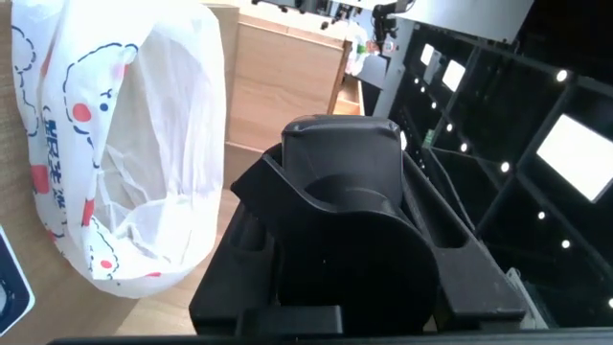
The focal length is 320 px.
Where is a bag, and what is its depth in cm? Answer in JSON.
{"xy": [124, 152], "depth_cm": 40.8}
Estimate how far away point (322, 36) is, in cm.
71.8
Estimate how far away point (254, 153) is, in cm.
83.3
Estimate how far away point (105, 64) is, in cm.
23.2
